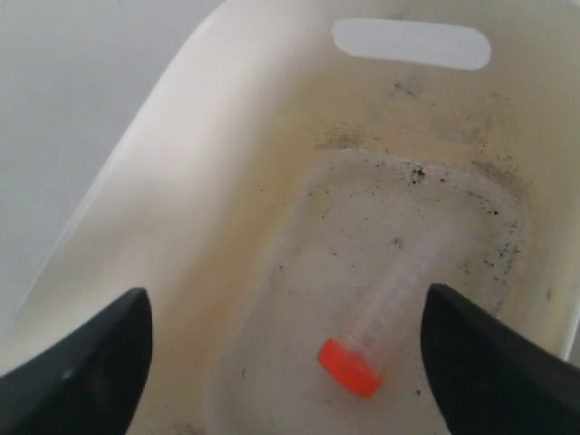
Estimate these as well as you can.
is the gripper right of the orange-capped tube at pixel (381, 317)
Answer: no
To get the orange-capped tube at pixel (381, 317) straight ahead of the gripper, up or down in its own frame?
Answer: down
